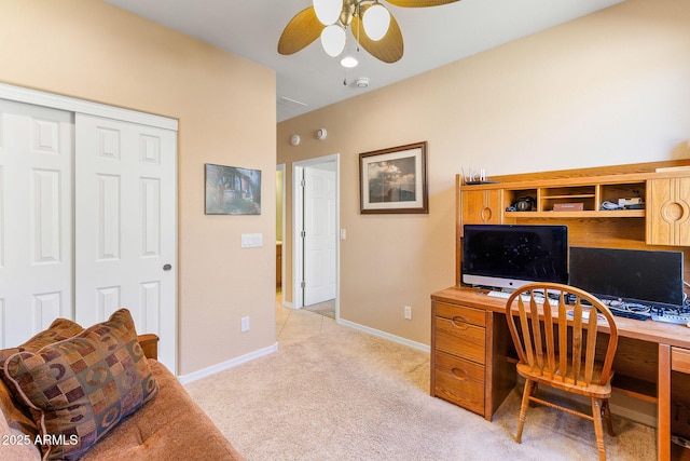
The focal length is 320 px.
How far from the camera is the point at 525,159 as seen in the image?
7.94 feet

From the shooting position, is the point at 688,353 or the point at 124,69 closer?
the point at 688,353

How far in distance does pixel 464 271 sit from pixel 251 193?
1860 mm

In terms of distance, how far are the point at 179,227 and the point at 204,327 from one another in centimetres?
82

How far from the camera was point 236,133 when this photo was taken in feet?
8.95

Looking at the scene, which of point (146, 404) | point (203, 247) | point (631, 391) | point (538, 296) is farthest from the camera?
point (203, 247)

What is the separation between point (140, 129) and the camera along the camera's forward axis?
2236 mm

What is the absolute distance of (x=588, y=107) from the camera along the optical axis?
2.16 metres

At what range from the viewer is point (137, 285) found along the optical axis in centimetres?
225

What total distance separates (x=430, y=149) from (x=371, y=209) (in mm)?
880

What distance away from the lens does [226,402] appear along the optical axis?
7.22 ft

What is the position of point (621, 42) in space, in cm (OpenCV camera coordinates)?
(175, -118, 204)

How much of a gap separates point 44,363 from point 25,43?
1846 mm

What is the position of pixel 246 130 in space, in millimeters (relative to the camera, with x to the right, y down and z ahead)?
(-852, -866, 2789)

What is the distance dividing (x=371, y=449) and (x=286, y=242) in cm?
305

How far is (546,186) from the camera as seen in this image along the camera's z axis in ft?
6.88

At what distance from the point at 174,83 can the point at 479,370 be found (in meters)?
2.89

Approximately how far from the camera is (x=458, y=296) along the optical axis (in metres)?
2.19

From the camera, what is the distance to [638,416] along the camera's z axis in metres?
1.99

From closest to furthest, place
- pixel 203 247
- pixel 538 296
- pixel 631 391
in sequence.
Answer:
pixel 631 391 < pixel 538 296 < pixel 203 247

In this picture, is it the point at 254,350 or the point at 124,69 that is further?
the point at 254,350

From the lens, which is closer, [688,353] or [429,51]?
[688,353]

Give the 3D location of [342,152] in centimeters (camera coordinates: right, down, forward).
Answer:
(-3, -89, 372)
